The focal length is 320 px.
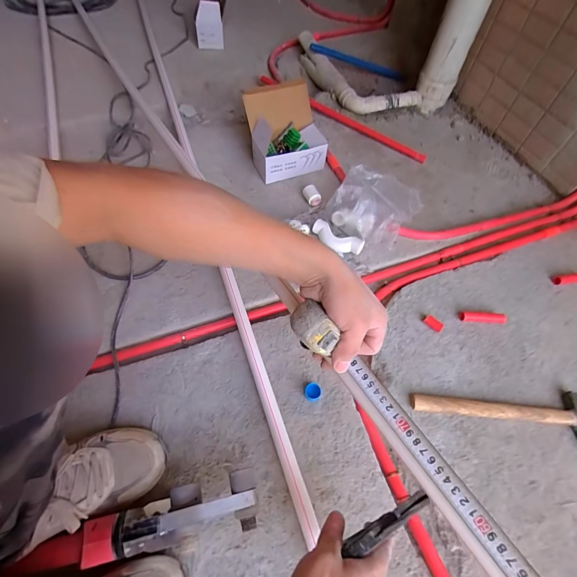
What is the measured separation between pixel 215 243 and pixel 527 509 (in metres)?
0.619

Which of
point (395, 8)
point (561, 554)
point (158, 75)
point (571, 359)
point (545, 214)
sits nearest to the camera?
point (561, 554)

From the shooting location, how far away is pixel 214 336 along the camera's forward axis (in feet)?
2.156

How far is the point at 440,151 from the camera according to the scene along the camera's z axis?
3.191 ft

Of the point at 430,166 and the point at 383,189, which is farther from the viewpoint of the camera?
the point at 430,166

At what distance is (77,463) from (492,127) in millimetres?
1297

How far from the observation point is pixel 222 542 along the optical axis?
471 millimetres

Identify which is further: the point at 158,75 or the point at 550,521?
the point at 158,75

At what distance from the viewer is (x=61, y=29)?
114.8 centimetres

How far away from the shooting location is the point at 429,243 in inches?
30.67

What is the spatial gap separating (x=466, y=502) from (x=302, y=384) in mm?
328

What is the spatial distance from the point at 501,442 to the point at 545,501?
9.4 centimetres

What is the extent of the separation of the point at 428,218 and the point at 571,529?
25.71 inches

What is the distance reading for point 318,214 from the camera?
2.618 feet

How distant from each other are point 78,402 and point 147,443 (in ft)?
0.539

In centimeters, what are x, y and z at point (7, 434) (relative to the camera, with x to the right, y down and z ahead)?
(-15.4, 8.0, 17.7)

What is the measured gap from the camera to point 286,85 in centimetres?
80.8

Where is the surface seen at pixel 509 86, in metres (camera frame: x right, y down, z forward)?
(0.631, -0.578, 0.920)

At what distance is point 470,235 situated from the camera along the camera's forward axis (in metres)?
0.792

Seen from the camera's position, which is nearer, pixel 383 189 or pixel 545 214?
pixel 383 189

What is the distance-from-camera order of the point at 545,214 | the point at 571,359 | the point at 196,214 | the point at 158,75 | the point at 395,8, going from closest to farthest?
the point at 196,214 → the point at 571,359 → the point at 545,214 → the point at 158,75 → the point at 395,8

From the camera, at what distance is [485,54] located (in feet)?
3.152

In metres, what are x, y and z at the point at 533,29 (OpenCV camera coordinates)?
(0.629, -0.667, 0.829)
